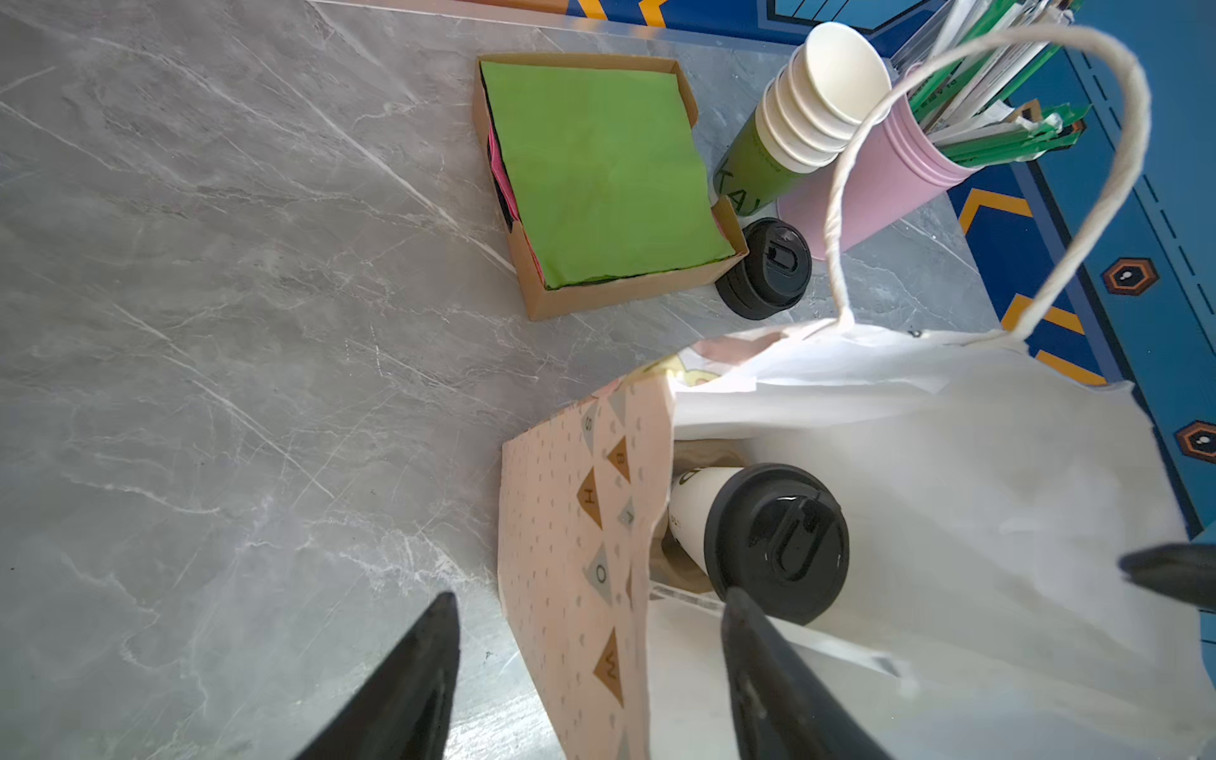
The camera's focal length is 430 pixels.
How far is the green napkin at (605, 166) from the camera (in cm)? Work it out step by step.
Actual span ≈ 19.4 cm
Endpoints: (575, 68), (639, 274)
Apparent span = √((639 − 575)² + (274 − 68)²) = 216 px
Depth = focal length × actual span / apparent span = 430 × 19.4 / 216 = 38.6 cm
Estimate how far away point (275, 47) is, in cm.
36.3
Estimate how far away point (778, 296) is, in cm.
41.3
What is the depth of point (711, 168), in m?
0.490
